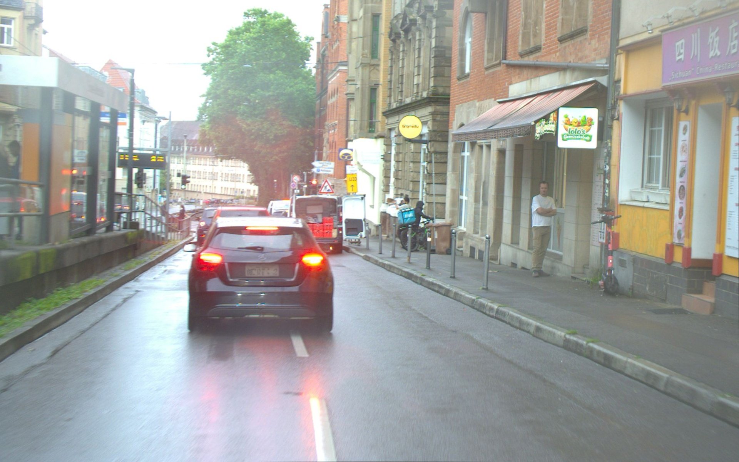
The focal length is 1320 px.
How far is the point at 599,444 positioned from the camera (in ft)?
29.7

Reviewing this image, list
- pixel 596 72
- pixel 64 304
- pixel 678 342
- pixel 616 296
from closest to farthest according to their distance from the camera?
1. pixel 678 342
2. pixel 64 304
3. pixel 616 296
4. pixel 596 72

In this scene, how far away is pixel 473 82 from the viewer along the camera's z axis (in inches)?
1495

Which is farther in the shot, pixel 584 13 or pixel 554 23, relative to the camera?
pixel 554 23

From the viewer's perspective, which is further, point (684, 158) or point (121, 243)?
point (121, 243)

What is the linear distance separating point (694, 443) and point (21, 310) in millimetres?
9602

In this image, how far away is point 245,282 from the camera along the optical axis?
15170mm

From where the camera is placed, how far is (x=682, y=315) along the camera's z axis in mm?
17469

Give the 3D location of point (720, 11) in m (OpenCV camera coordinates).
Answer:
(4.72, -2.84, 17.59)

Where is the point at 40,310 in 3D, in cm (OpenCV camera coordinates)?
(-409, 104, 1652)

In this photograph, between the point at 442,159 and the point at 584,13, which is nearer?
the point at 584,13

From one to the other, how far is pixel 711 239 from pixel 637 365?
6067mm

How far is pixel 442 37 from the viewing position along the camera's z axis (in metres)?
44.0

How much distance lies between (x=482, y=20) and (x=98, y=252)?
61.2 feet

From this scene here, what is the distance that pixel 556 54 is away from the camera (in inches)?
1077

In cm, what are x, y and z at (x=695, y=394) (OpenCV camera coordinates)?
(260, 132, 1045)

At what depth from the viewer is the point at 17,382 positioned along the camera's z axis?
11.6 metres

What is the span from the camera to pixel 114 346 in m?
14.6

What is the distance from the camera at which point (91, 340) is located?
1516cm

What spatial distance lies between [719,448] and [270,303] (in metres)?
7.02

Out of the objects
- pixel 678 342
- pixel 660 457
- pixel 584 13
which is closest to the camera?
pixel 660 457

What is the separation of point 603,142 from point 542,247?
3.65 metres

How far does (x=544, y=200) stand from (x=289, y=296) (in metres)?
11.3
